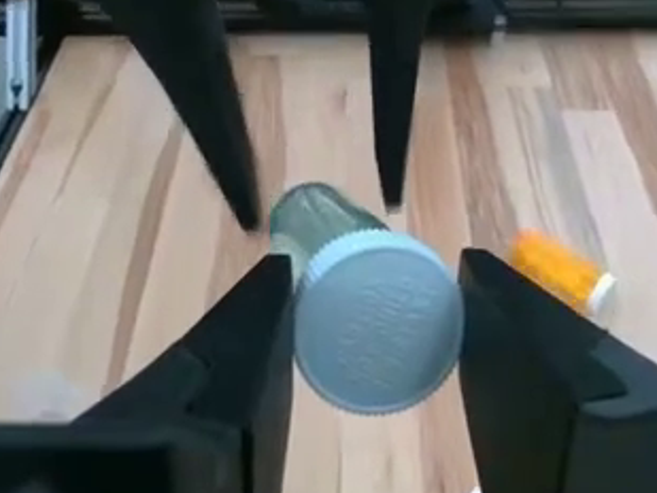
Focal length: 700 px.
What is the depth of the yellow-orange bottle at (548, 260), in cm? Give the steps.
True span ≈ 6.9 cm
Endpoints: (516, 238), (606, 301)
Apparent span = √((606 - 516)² + (301 - 238)²) = 110 px
Depth = focal length × true span / apparent span = 700 × 6.9 / 110 = 43.9 cm
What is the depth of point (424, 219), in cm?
50.2
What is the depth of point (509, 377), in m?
0.07
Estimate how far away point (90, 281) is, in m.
0.48
